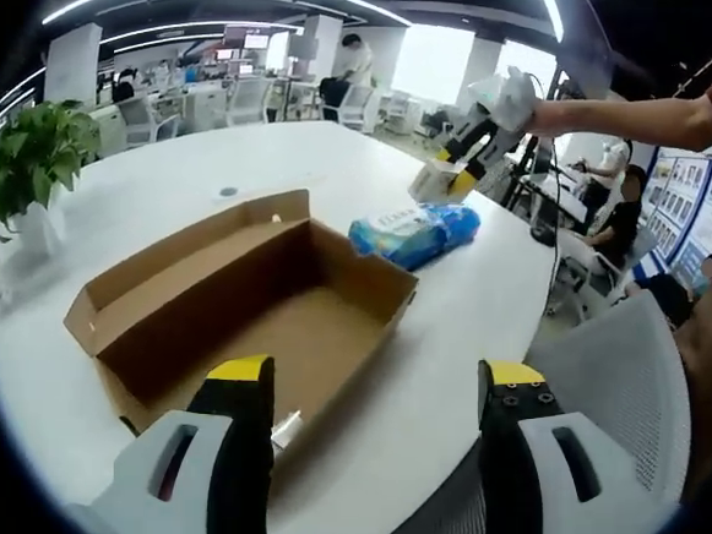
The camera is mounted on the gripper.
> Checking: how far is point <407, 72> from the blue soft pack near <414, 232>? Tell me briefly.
roughly 5653 mm
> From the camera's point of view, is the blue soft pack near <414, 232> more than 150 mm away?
Yes
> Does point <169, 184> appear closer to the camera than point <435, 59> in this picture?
Yes
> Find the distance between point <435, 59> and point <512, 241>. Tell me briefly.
approx 5310 mm
